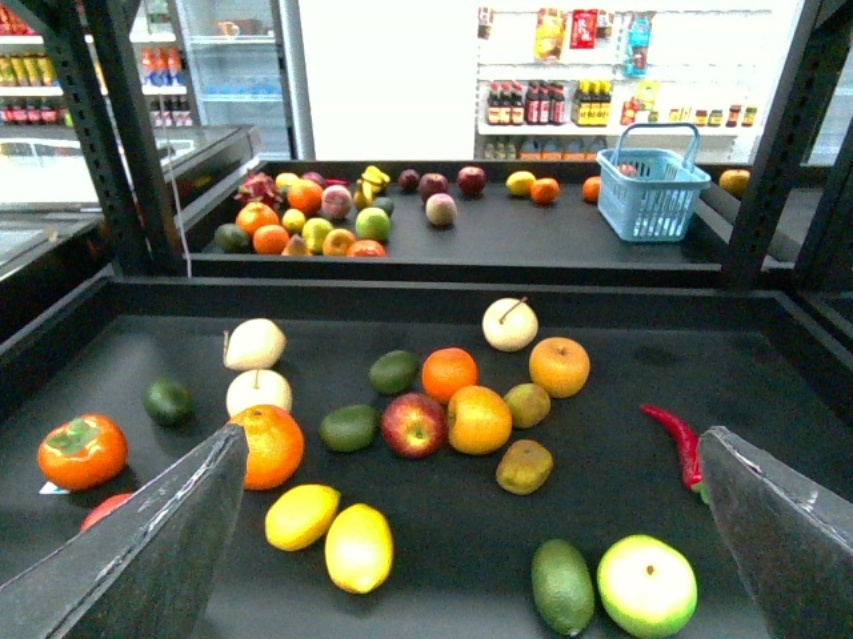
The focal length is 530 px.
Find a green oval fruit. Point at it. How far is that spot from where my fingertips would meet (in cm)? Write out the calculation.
Where the fingertips would meet: at (468, 445), depth ~ 10.0 cm
Green oval fruit: at (561, 586), depth ~ 48.1 cm
Ahead = object depth - fingertip depth = 48.1 - 10.0 = 38.1 cm
Right of the fingertips ~ 11.5 cm
Down from the fingertips ~ 21.5 cm
Straight-line distance = sqrt(ahead**2 + right**2 + down**2) = sqrt(38.1**2 + 11.5**2 + 21.5**2) = 45.2 cm
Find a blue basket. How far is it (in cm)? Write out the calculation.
Location: (648, 196)
Edges: (600, 183), (708, 183)
Span in pixels = 708 - 600 = 108 px
True span ~ 28.2 cm
Distance = focal length * true span / span in pixels = 530 * 28.2 / 108 = 138.4 cm
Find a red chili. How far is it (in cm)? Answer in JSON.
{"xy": [687, 439], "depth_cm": 66.6}
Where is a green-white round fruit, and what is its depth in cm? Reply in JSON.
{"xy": [645, 586], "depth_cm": 46.8}
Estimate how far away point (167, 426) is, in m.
0.723
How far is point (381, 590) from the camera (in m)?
0.522
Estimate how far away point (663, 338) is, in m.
0.906
